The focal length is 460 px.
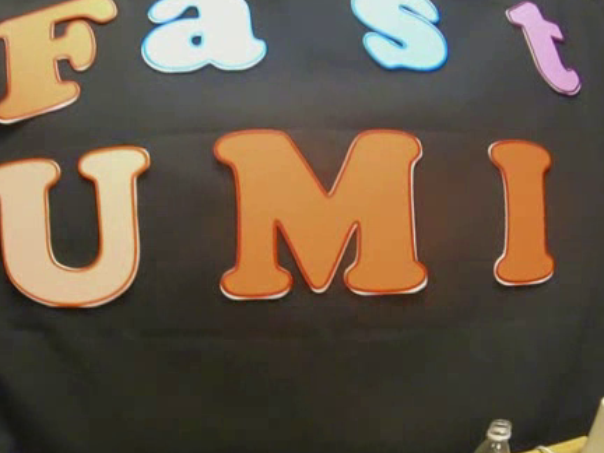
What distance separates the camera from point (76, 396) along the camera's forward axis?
590 mm

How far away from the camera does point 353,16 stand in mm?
645

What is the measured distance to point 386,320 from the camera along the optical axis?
63.4 centimetres

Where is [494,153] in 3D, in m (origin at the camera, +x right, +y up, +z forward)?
(0.319, 0.135, 0.657)

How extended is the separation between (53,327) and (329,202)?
47.1 centimetres

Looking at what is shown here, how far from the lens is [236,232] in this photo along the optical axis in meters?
0.612

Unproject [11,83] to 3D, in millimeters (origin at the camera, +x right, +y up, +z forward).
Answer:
(-443, 288, 576)

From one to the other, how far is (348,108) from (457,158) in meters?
0.185

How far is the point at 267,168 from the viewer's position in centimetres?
61.3

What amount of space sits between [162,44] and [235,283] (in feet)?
1.389

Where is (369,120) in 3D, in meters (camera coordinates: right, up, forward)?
(0.108, 0.172, 0.633)

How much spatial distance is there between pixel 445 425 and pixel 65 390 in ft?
2.103

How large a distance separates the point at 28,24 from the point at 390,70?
0.597 meters

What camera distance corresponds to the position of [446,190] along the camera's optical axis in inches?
25.33

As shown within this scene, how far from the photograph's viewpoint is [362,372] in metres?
0.632

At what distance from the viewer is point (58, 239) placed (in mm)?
586

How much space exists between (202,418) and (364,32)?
2.386 ft

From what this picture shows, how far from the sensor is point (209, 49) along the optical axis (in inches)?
24.17
